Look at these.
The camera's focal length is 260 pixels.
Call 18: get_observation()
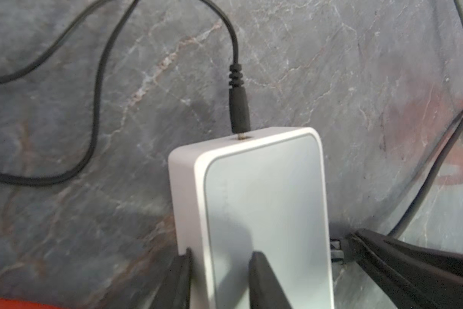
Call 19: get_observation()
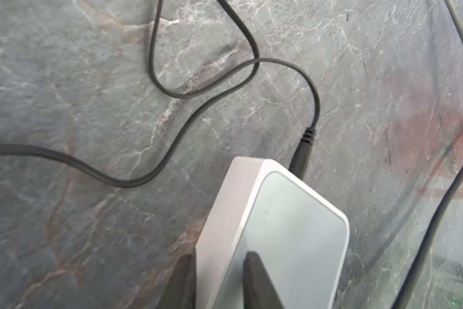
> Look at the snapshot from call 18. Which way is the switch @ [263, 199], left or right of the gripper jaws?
right
